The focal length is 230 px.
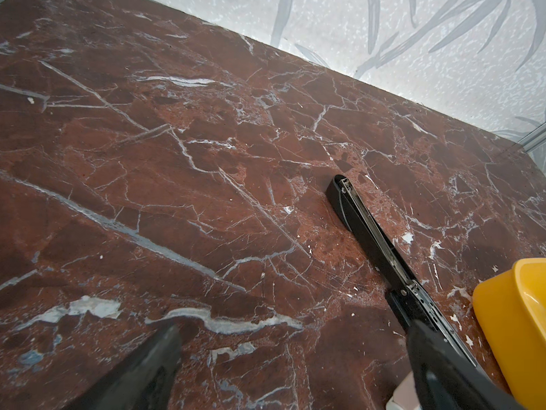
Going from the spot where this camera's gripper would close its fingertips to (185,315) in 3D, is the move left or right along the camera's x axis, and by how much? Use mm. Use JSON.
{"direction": "left", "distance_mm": 76}

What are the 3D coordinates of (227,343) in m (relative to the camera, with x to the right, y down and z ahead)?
(-0.035, 0.103, 0.188)

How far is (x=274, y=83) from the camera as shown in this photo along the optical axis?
398 mm

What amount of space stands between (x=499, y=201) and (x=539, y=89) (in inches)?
15.10

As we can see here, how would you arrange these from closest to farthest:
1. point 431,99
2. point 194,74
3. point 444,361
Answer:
point 444,361 < point 194,74 < point 431,99

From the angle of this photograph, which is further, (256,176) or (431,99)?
(431,99)

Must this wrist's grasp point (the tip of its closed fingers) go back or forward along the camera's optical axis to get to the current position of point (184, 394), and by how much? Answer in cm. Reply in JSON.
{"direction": "forward", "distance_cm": 7.2}

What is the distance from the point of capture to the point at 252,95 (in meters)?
0.36

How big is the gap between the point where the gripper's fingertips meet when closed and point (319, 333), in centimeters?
13.4

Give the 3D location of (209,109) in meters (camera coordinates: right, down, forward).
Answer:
(-0.084, -0.120, 0.319)

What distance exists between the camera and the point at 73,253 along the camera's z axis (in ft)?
0.64

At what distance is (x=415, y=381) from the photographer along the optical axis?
0.274 feet

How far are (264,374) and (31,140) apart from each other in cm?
28.5

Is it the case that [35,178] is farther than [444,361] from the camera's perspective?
Yes

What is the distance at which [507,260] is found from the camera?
1.100 ft

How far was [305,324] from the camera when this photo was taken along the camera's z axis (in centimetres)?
21.0

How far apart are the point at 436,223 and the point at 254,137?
0.30 m

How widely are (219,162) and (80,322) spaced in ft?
0.58

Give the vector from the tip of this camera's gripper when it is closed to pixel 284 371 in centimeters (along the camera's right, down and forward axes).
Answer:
(0.3, 7.6, 9.4)

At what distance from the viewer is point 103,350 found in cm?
16.9

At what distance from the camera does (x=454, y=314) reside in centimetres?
25.8

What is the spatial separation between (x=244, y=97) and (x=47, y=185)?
0.25 metres

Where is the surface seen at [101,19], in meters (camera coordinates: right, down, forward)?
(-0.243, -0.247, 0.350)

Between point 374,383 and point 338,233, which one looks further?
point 338,233

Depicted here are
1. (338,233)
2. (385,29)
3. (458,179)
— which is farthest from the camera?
(385,29)

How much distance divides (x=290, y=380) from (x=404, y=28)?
61.2 cm

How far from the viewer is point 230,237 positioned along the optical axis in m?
0.23
